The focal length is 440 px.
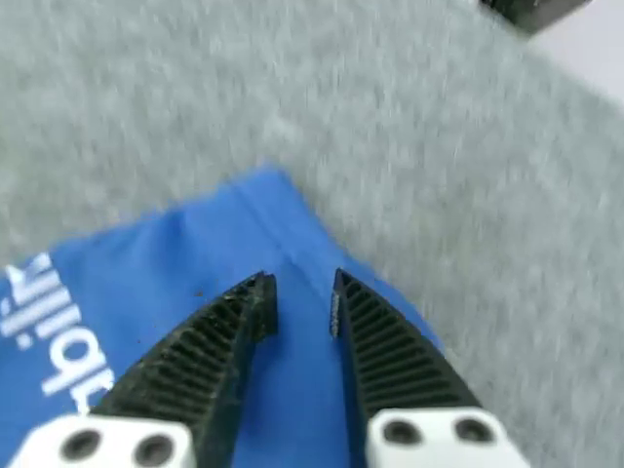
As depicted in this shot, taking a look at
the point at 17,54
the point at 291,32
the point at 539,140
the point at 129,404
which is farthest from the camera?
the point at 539,140

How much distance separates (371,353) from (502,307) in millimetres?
126

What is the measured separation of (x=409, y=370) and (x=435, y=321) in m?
0.102

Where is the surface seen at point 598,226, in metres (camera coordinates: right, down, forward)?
(0.148, -0.001, 0.225)

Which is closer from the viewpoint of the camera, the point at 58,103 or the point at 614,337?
the point at 58,103

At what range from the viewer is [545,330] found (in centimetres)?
20.8

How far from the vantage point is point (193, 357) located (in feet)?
0.317

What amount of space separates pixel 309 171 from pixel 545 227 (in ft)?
0.399

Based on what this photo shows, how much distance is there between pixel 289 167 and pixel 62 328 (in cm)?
9.5

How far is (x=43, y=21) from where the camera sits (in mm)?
154

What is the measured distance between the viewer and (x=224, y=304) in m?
0.116

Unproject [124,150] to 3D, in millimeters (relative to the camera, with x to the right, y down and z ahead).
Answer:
(-64, -27, 157)

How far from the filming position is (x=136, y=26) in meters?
0.162

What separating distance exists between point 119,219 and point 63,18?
2.90 inches

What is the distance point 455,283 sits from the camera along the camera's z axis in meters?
0.194

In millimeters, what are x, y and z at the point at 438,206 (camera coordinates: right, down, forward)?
(58, -10, 195)

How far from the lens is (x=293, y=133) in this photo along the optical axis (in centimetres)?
17.6

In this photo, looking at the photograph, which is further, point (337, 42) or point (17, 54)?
point (337, 42)

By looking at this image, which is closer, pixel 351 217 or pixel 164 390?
pixel 164 390

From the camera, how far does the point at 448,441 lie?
0.244 ft

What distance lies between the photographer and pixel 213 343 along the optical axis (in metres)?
0.102

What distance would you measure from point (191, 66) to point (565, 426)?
0.747 feet

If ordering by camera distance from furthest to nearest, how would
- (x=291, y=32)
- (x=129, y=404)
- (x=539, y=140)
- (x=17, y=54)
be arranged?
(x=539, y=140) → (x=291, y=32) → (x=17, y=54) → (x=129, y=404)
